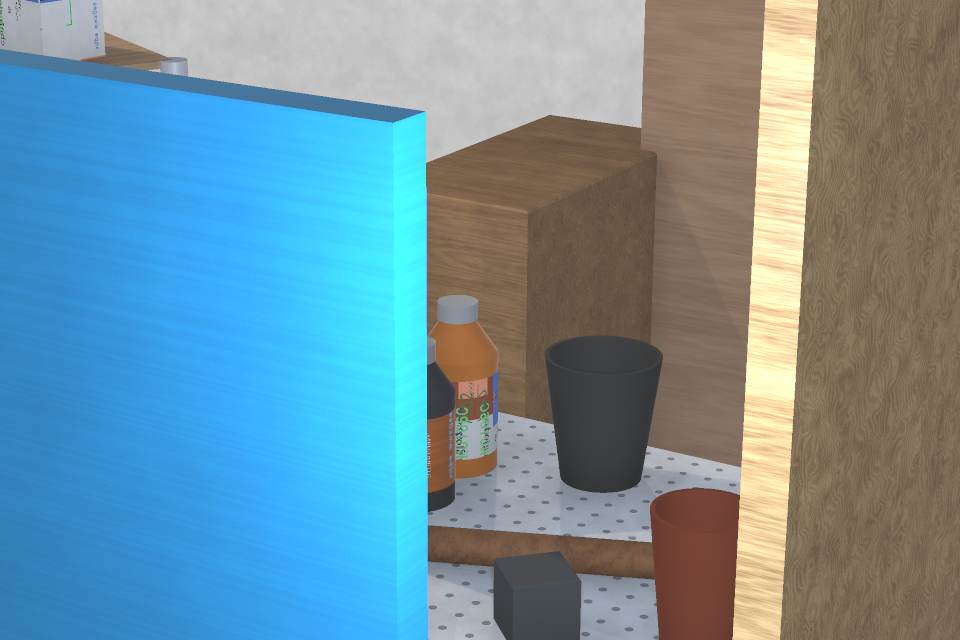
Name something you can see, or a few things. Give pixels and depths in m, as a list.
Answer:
- bottle (470, 383): 1.485 m

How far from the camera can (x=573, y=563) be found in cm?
134.3

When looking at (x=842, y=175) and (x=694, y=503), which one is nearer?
(x=842, y=175)

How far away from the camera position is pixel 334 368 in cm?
70.9

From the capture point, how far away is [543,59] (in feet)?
13.809

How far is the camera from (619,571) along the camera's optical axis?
1340mm

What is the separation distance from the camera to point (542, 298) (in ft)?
9.173

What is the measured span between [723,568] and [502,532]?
20.9 centimetres

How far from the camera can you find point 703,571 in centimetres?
119.3

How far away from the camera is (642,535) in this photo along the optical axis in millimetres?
1415

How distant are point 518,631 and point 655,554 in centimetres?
10.3

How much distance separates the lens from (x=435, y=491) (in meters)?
1.448

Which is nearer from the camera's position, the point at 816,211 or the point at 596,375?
the point at 816,211

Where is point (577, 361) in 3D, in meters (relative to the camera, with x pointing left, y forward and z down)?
(-0.073, 1.519, 0.031)

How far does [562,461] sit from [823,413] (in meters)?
0.712

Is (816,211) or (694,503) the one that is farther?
(694,503)

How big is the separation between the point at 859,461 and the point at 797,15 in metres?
0.211

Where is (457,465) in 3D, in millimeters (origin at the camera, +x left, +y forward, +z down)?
(17, 1504, 108)
